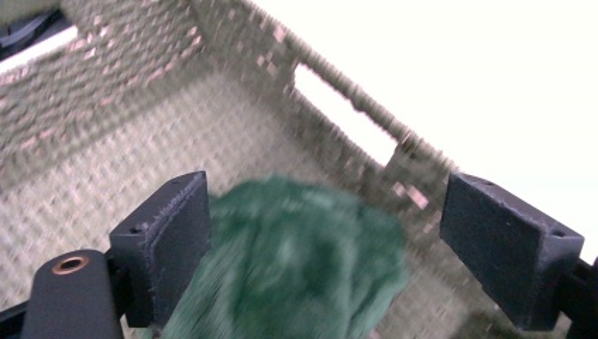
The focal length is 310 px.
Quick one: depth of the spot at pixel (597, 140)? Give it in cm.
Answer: The depth is 27.0cm.
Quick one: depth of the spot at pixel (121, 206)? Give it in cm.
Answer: The depth is 24.8cm.
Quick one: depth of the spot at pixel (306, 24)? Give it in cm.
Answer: The depth is 33.9cm.
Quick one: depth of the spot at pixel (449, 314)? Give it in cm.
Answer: The depth is 21.1cm.
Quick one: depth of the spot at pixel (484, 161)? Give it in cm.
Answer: The depth is 26.2cm.
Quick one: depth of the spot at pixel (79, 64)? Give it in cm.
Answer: The depth is 25.1cm.
